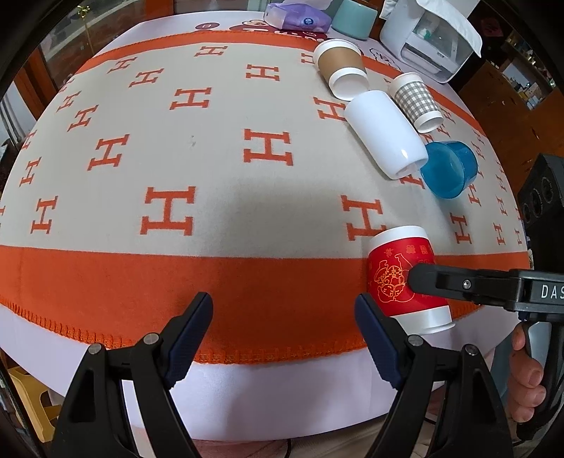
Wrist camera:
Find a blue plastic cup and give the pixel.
x=447, y=169
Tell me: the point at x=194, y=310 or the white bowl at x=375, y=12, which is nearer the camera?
The camera can't see the white bowl from here.
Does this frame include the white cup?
yes
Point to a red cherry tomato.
I'd need a view that shows the red cherry tomato, and this one doesn't.
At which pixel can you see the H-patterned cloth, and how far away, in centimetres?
x=176, y=158, 17cm
